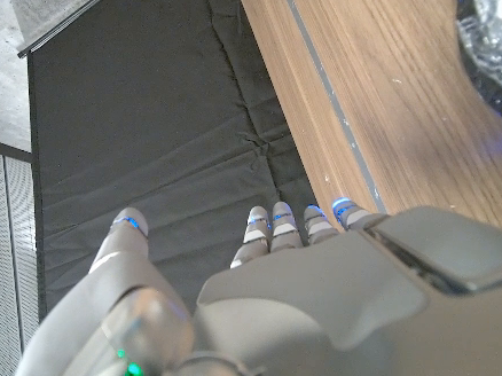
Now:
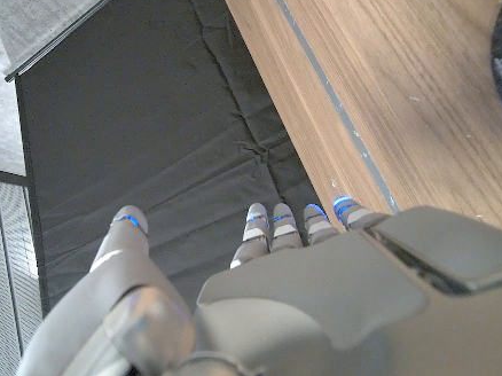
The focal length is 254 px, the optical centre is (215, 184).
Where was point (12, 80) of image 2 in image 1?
[24, 57]
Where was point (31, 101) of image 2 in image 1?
[41, 78]
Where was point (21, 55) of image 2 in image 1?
[34, 32]
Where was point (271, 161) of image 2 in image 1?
[270, 154]
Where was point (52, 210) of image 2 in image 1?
[53, 186]
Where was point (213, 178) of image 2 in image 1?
[212, 167]
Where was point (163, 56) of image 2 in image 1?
[171, 41]
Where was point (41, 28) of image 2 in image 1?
[55, 6]
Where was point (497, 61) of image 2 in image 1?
[459, 23]
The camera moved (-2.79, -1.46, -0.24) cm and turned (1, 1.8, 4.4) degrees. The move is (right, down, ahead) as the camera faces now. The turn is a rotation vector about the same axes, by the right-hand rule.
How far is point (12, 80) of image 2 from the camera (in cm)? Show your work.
In image 1: (24, 57)
Lens distortion: small, but non-square pixels can throw off triangulation
Depth by eye ≈ 107.9 cm
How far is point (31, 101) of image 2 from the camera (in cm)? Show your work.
In image 1: (41, 78)
Lens distortion: small, but non-square pixels can throw off triangulation
Depth by eye ≈ 97.5 cm
